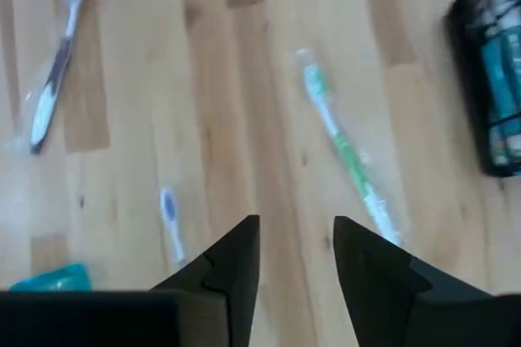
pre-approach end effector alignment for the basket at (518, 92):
Right by 180 millimetres, up by 32 millimetres
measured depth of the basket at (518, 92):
235 millimetres
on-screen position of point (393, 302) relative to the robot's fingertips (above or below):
Below
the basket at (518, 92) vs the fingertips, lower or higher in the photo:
Higher
